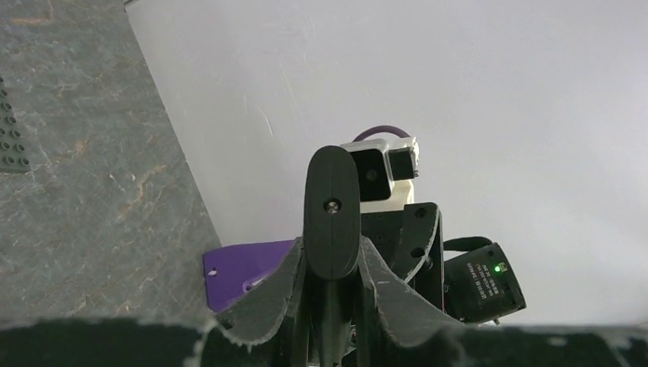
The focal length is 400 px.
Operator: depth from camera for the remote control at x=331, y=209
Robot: Approximately 10.4 centimeters.
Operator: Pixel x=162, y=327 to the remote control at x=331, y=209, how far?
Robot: Approximately 7.1 centimeters.
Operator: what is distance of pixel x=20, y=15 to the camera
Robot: Approximately 52.9 centimeters.
